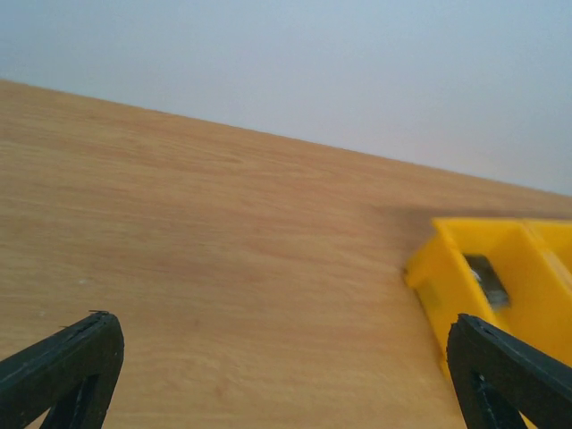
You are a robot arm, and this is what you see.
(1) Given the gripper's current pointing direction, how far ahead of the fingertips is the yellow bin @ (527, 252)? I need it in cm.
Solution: 24 centimetres
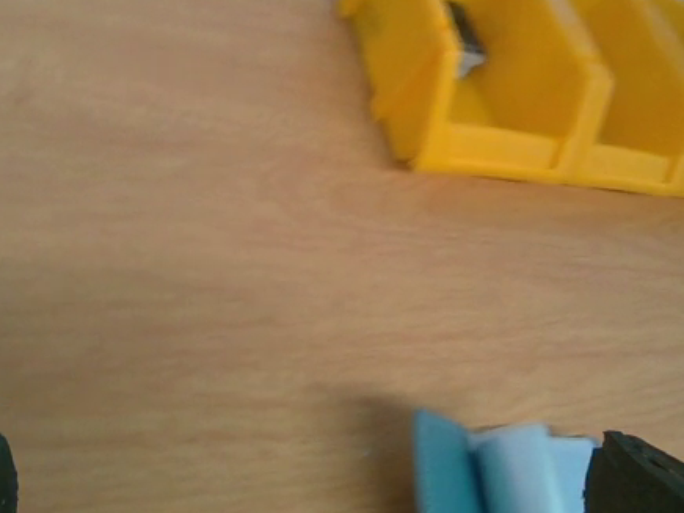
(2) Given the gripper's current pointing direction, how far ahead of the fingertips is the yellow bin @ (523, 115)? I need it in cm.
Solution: 34 centimetres
